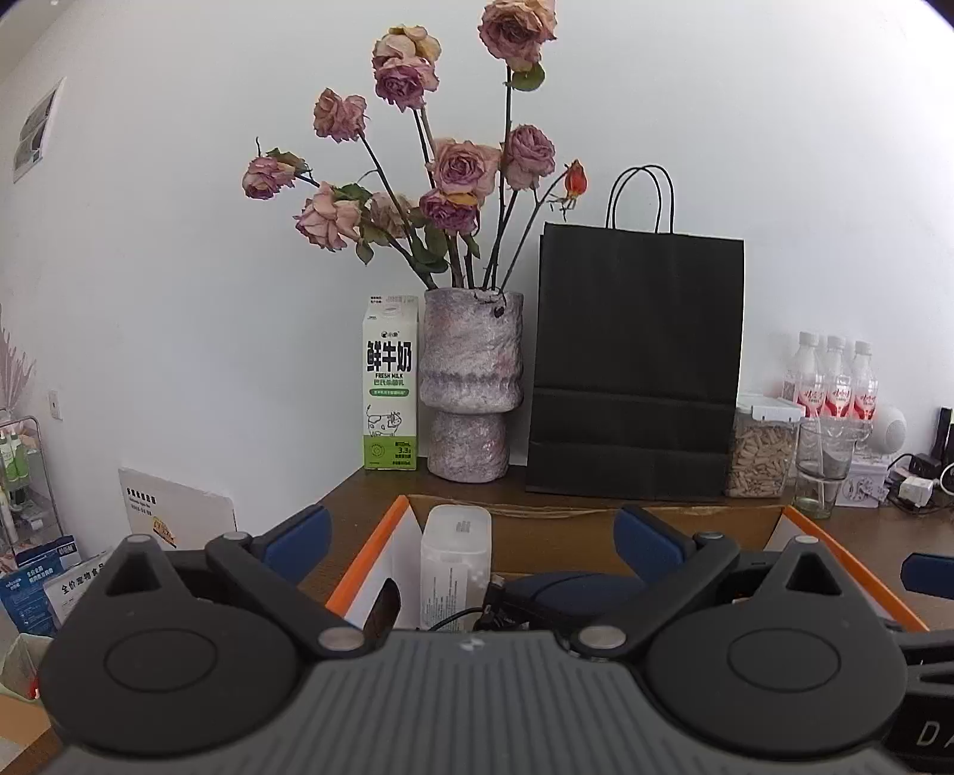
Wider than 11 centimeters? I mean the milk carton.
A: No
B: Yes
A: No
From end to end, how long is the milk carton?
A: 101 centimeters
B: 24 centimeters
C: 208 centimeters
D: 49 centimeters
B: 24 centimeters
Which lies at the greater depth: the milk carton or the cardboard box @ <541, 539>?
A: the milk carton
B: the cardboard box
A: the milk carton
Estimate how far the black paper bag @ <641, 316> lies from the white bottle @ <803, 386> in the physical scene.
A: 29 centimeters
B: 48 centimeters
A: 29 centimeters
